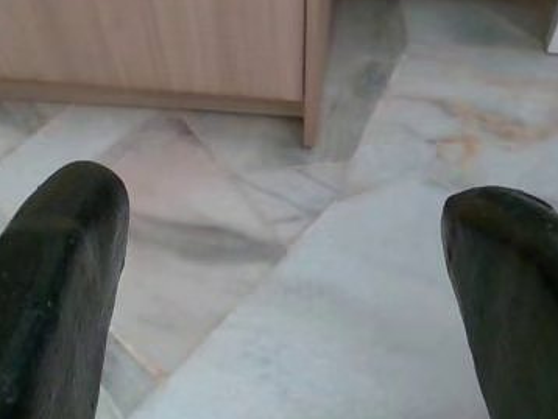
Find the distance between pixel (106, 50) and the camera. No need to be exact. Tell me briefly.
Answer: I'd estimate 79 centimeters.
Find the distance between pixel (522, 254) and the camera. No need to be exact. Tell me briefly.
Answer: I'd estimate 8 centimeters.
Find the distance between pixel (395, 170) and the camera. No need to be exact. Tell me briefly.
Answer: I'd estimate 86 centimeters.
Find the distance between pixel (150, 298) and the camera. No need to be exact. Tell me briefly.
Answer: I'd estimate 75 centimeters.
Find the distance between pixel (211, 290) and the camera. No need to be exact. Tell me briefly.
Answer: I'd estimate 75 centimeters.
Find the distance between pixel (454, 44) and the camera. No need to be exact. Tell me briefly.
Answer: I'd estimate 102 centimeters.
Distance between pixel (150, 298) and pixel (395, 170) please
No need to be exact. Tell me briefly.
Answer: Somewhere around 37 centimeters.
